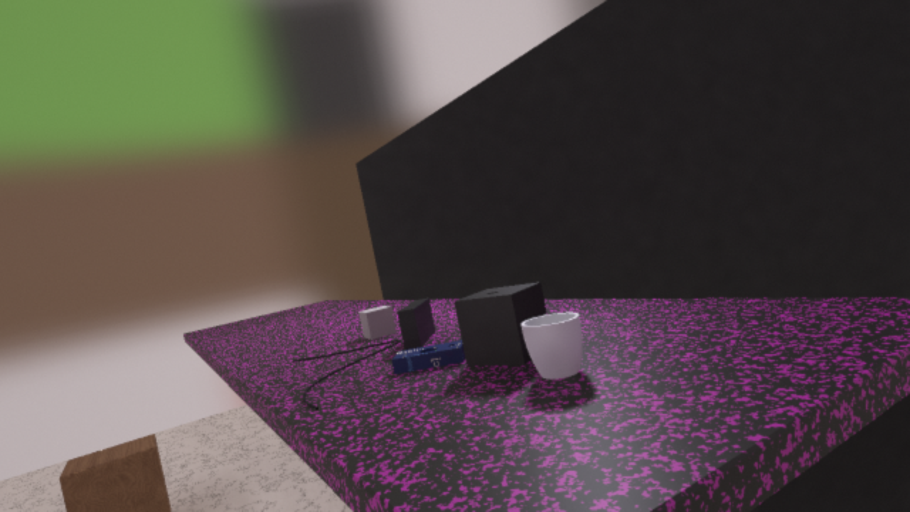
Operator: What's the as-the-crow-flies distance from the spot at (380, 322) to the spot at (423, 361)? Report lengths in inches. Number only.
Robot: 12.0
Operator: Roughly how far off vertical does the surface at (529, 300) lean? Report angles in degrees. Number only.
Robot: 0
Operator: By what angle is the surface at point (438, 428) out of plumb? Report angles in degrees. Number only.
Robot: 90
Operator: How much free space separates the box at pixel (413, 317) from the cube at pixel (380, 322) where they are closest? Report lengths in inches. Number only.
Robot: 3.1
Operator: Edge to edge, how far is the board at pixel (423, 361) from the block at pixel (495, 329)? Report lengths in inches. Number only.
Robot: 0.6
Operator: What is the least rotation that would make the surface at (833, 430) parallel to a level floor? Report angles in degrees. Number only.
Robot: 90
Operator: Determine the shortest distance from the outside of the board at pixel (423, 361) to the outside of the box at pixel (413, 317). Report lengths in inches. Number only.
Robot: 3.4
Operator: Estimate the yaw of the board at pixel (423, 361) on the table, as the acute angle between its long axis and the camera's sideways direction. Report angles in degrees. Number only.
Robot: 6
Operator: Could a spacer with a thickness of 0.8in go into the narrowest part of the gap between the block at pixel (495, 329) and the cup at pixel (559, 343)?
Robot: yep
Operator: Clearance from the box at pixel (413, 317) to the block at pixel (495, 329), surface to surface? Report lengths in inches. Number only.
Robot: 5.5
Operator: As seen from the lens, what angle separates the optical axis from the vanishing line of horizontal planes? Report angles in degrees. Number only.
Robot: 2
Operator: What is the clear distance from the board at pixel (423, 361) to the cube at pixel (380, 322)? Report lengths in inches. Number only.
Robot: 9.8
